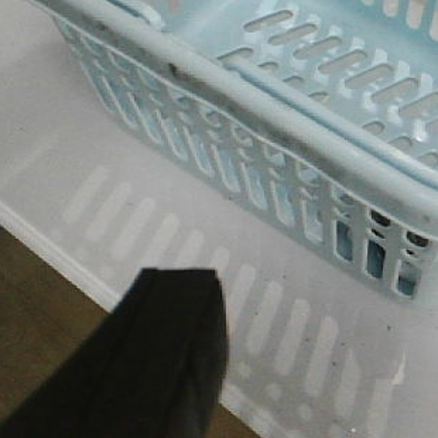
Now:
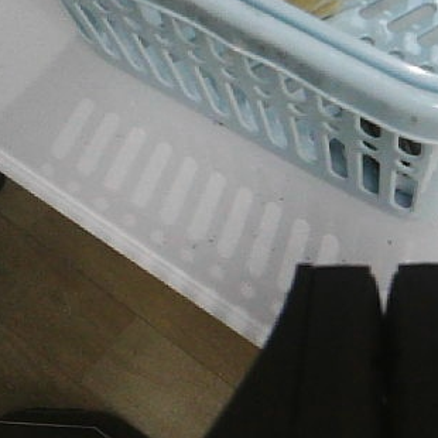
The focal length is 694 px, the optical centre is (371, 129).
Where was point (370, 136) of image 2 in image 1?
[379, 224]
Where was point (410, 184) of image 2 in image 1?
[413, 272]
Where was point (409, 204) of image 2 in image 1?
[410, 291]
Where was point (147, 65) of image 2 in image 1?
[165, 139]
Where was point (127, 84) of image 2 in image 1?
[142, 153]
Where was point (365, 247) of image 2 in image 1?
[364, 332]
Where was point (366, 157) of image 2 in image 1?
[373, 243]
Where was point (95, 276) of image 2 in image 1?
[80, 336]
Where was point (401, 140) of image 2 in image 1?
[410, 233]
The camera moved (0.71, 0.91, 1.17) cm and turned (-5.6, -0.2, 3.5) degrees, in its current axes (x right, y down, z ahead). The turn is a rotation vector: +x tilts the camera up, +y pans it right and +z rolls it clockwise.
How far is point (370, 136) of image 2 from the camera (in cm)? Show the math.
In image 1: (379, 224)
Lens distortion: small
With the camera's turn undone = (379, 224) rotated by (5.6, 0.2, -3.5) degrees = (385, 155)
Parallax in y = 155 − 136 = 19 px
Pixels from centre = 155 − 129 = 26 px
Depth = (focal length × move down − pixels from centre × move ahead) / parallax = (694 × 0.91 − 26 × 1.17) / 19 = (631.54 − 30.42) / 19 = 601.12 / 19 = 31.6 cm
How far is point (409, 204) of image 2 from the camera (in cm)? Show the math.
In image 1: (410, 291)
Lens distortion: small
With the camera's turn undone = (410, 291) rotated by (5.6, 0.2, -3.5) degrees = (419, 218)
Parallax in y = 218 − 204 = 14 px
Pixels from centre = 218 − 129 = 89 px
Depth = (focal length × move down − pixels from centre × move ahead) / parallax = (694 × 0.91 − 89 × 1.17) / 14 = (631.54 − 104.13) / 14 = 527.41 / 14 = 37.7 cm
